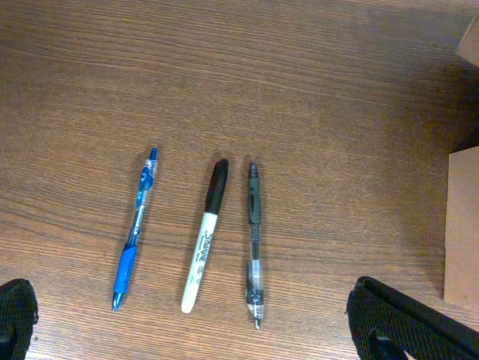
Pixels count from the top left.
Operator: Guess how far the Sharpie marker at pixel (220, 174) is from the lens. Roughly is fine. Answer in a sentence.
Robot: The range from the camera to the Sharpie marker at pixel (220, 174) is 29 cm.
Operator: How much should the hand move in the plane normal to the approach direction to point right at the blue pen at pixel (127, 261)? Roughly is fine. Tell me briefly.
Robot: You'd move 6 cm to the left and 11 cm down.
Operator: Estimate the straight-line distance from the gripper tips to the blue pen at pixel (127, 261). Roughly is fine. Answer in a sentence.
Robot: Measured from the fingertips, the blue pen is 19 cm away.
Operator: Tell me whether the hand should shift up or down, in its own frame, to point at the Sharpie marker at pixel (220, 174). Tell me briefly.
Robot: Shift down.
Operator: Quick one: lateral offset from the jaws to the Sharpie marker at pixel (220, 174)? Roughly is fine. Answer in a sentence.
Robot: To be in line with the Sharpie marker at pixel (220, 174), the fingertips should slide 2 cm to the right.
